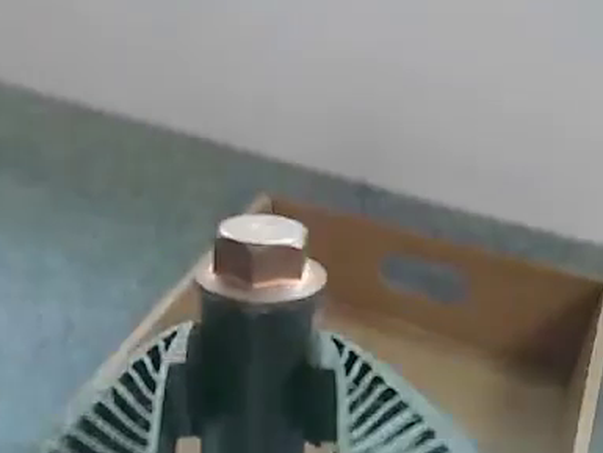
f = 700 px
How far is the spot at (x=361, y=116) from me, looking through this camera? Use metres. Somewhere near 0.466 metres.
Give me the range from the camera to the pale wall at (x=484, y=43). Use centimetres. It's about 39.3 centimetres away.
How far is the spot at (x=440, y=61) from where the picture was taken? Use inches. It's about 16.3 inches away.
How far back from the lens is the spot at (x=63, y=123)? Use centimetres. Approximately 59.5 centimetres.
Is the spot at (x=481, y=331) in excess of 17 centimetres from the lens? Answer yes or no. yes
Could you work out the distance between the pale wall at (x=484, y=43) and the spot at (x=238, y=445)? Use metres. Approximately 0.327 metres.
